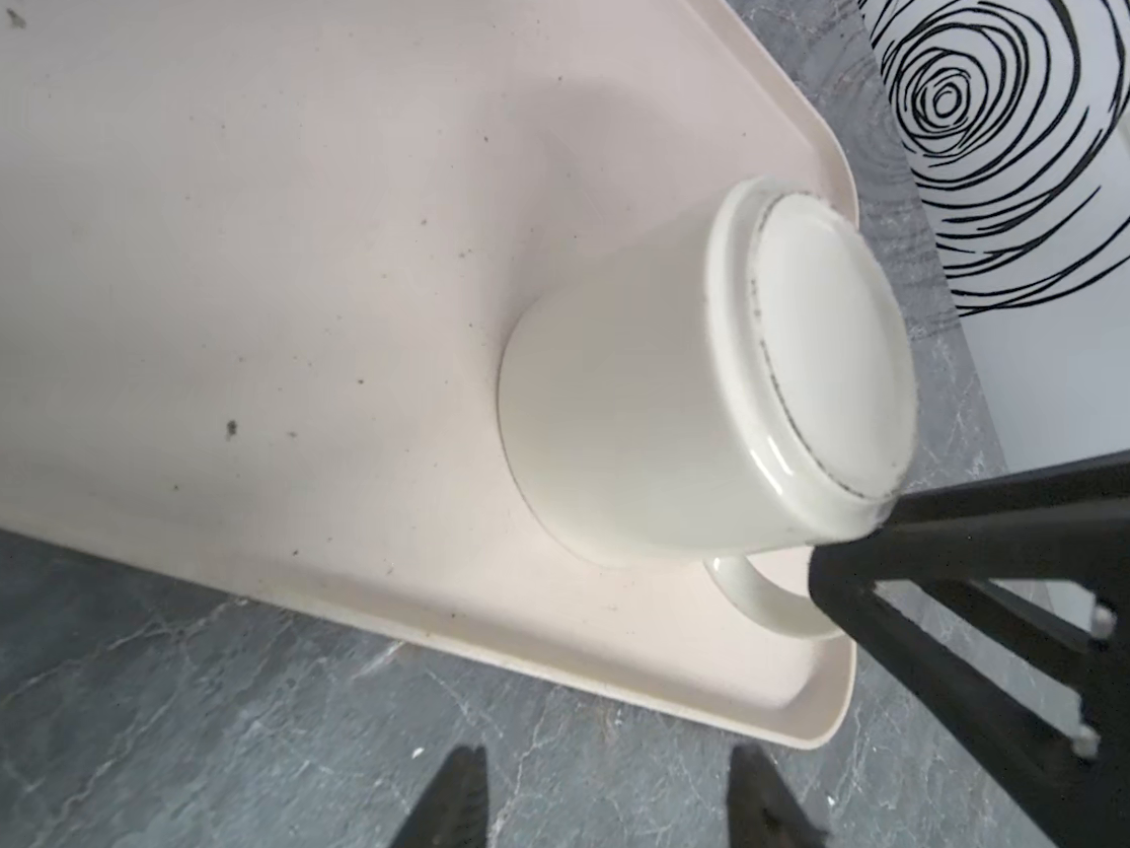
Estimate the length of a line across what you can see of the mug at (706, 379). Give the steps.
Physical size ≈ 10.4 cm
Endpoints: (525, 312), (910, 456)
Size in pixels = √((910 - 525)² + (456 - 312)²) = 411 px
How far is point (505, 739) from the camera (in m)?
0.17
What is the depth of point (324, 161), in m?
0.17
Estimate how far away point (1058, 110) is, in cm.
44.9
